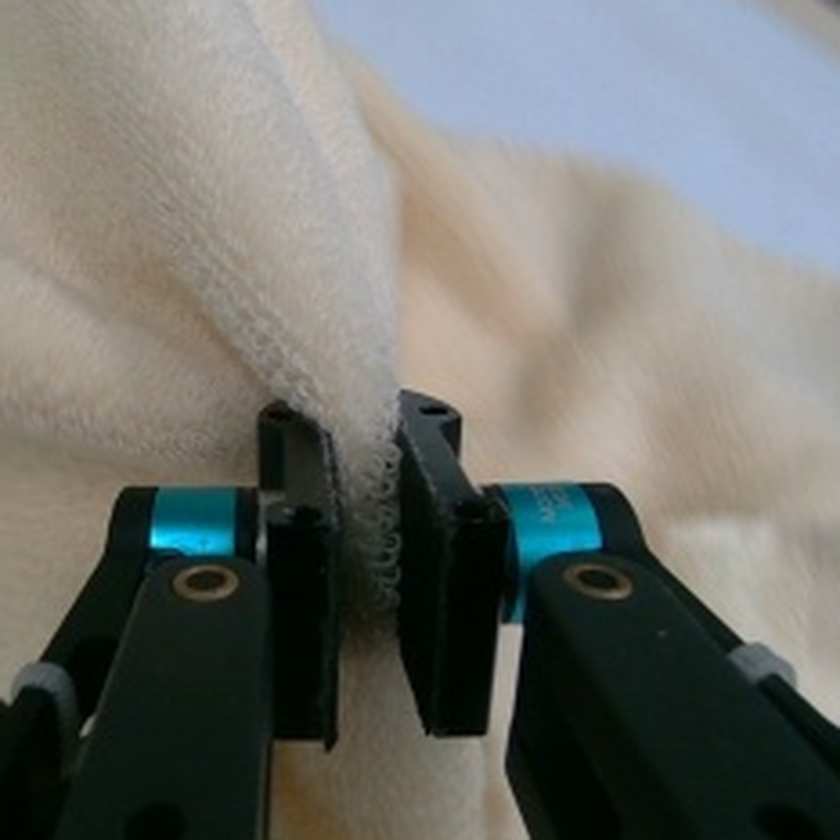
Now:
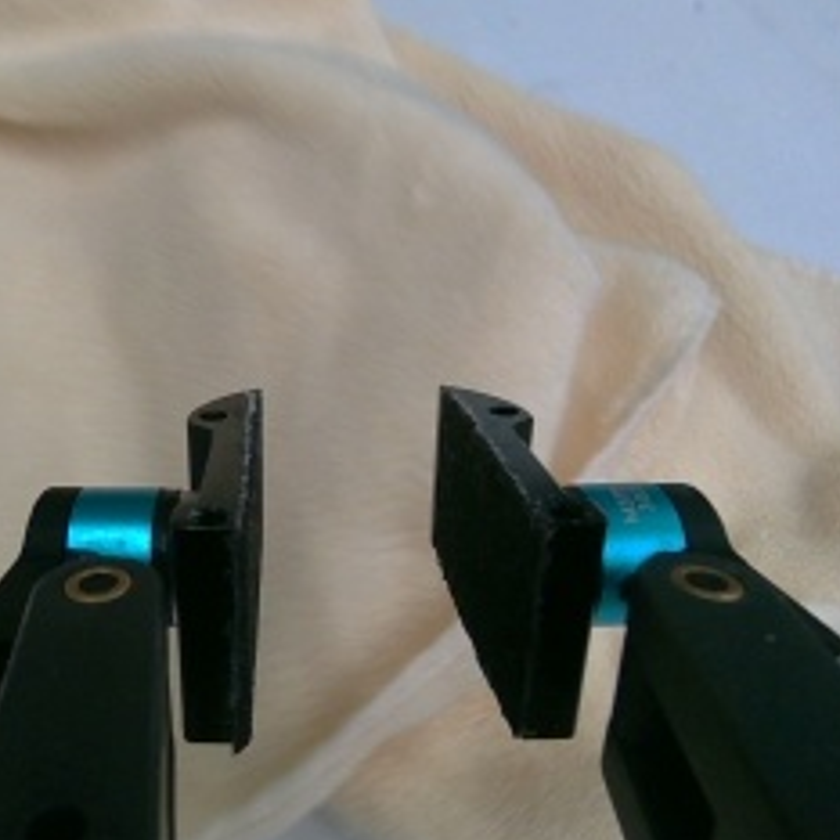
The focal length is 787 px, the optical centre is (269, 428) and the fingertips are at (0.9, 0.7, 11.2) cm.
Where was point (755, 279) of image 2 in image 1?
[455, 171]
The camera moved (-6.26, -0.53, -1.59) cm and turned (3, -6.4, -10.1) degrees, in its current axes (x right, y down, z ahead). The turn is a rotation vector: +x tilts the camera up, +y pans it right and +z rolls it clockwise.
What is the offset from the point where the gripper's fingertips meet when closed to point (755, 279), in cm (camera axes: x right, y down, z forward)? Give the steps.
In image 1: (455, 171)
Lens distortion: small
Corrected for the turn = (455, 171) rotated by (-3, 6.4, 10.1) degrees = (587, 252)
Parallax in x = 587 - 755 = -168 px
Pixels from centre = 587 - 269 = 318 px
Depth = (focal length * move right - pixels from centre * move ahead) / parallax = (787 * (-6.26) - 318 * (-1.59)) / (-168) = (-4926.62 - (-505.62)) / (-168) = -4421 / (-168) = 26.3 cm
Right of the camera: about 16.4 cm
Down from the camera: about -5.0 cm
From the fingertips = (right, down, depth) - fingertips = (16.4, -5.0, 26.3) - (0.9, 0.7, 11.2) = (15.5, -5.7, 15.1) cm
Between the fingers? no
